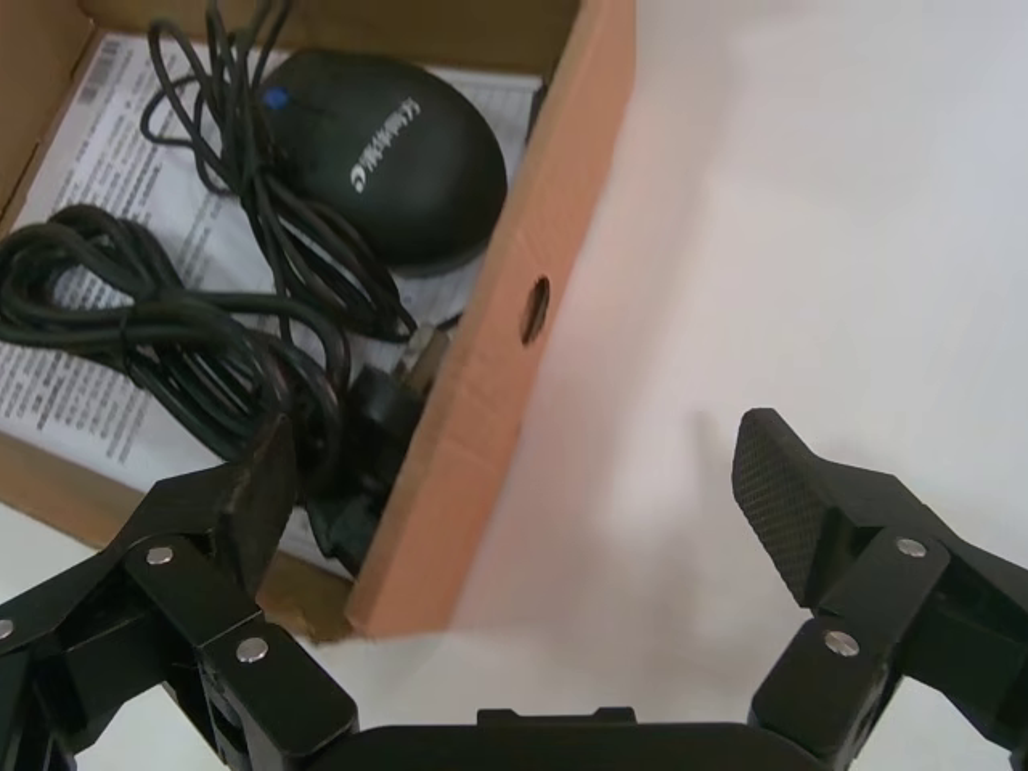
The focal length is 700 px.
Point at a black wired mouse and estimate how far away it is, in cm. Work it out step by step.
Position in the image: (384, 140)
Edges: (335, 209), (443, 80)
Size in pixels = sqrt((443 - 335)^2 + (209 - 80)^2) = 168 px
Physical size: about 5.0 cm
Distance = focal length * physical size / size in pixels = 700 * 5.0 / 168 = 20.8 cm
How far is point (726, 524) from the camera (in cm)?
18.7
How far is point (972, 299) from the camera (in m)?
0.181
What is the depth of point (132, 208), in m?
0.265
